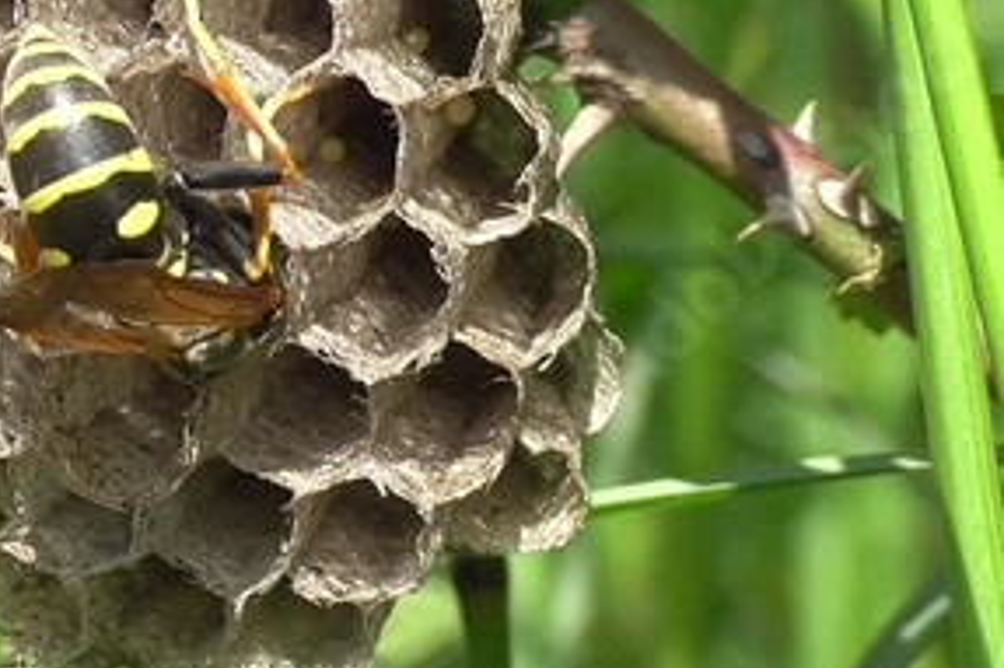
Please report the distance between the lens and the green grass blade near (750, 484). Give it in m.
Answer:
Roughly 0.14 m
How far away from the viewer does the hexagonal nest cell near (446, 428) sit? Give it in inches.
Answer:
Roughly 6 in
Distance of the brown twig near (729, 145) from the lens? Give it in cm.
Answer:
Roughly 14 cm
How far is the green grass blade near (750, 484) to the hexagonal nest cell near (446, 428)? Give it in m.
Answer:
Roughly 0.01 m
